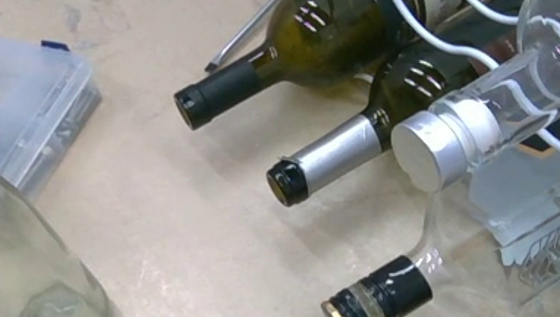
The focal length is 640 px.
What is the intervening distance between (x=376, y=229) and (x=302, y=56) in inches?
5.01

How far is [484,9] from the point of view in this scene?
0.387 metres

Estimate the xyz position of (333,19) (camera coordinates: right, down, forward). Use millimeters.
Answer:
(34, -93, 447)

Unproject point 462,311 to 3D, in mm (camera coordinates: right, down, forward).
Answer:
(107, 92, 390)

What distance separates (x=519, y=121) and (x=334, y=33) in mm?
195

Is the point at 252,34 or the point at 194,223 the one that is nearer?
the point at 194,223

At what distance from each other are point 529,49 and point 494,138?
0.052 meters

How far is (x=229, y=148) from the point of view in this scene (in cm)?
48.3

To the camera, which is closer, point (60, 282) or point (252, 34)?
point (60, 282)

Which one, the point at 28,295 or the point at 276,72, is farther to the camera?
the point at 276,72

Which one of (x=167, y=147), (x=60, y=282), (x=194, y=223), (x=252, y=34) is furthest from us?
(x=252, y=34)

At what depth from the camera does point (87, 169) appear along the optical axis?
489 millimetres

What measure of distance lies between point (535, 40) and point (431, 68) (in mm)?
119

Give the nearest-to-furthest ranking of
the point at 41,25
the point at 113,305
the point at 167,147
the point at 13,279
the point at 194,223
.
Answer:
the point at 13,279
the point at 113,305
the point at 194,223
the point at 167,147
the point at 41,25

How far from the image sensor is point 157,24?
1.887ft

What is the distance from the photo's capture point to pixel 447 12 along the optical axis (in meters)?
0.469

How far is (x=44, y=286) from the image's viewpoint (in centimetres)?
32.4

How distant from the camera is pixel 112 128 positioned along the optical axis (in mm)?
510

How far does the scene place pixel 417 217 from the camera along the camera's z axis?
1.411 ft

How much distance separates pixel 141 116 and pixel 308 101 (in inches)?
5.30

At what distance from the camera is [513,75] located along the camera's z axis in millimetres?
280

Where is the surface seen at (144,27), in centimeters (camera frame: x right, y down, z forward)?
(-12.4, -11.9, 57.6)

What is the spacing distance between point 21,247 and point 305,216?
0.201 metres
